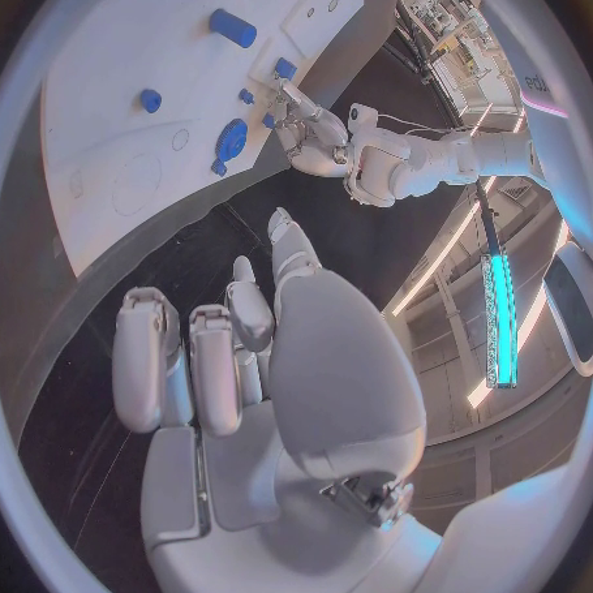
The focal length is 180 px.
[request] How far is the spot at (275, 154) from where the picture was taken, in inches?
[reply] ~18.4 in
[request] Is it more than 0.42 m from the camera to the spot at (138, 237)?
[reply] nope
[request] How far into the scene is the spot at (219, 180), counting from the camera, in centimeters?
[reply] ~29.5 cm
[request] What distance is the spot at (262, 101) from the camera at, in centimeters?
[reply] ~21.5 cm
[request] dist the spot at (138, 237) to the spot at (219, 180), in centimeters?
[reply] ~17.9 cm
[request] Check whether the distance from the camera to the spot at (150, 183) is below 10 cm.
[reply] nope
